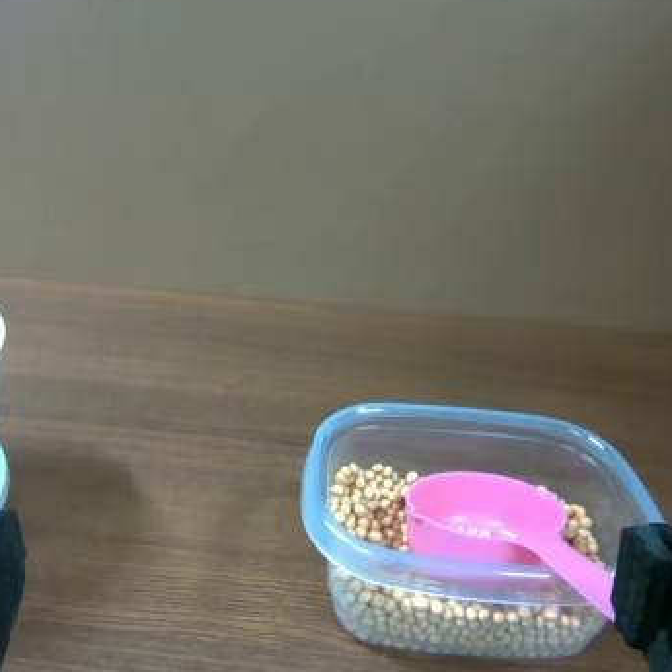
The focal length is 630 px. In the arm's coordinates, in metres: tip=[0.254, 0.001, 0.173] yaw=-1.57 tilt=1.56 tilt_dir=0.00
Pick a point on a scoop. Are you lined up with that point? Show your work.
Scoop: at (482, 517)
Spot straight below the gripper: below the picture
Offset right in the picture ~ 0.089 m
Offset up in the picture ~ 0.179 m
Picture right, in the arm's axes = (cos(yaw), sin(yaw)) = (cos(-1.57), sin(-1.57)) = (0.001, -1.000)
Picture up, in the arm's axes = (-sin(yaw), cos(yaw)) = (1.000, 0.001)
Move = offset right * picture right + offset up * picture up = 0.089 * (0.001, -1.000) + 0.179 * (1.000, 0.001) = (0.179, -0.089) m
Goal = tip + move = (0.254, 0.001) + (0.179, -0.089) = (0.433, -0.088) m
Length of the move = sqrt(0.179**2 + (-0.089)**2) = 0.200 m
Lined up (within 0.02 m)? 0.200 >= 0.02, so no
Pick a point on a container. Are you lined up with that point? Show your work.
Container: at (357, 466)
Spot straight below the gripper: below the picture
Offset right in the picture ~ 0.024 m
Offset up in the picture ~ 0.201 m
Picture right, in the arm's axes = (cos(yaw), sin(yaw)) = (cos(-1.57), sin(-1.57)) = (0.001, -1.000)
Picture up, in the arm's axes = (-sin(yaw), cos(yaw)) = (1.000, 0.001)
Move = offset right * picture right + offset up * picture up = 0.024 * (0.001, -1.000) + 0.201 * (1.000, 0.001) = (0.201, -0.024) m
Goal = tip + move = (0.254, 0.001) + (0.201, -0.024) = (0.455, -0.023) m
Length of the move = sqrt(0.201**2 + (-0.024)**2) = 0.202 m
Lined up (within 0.02 m)? 0.202 >= 0.02, so no
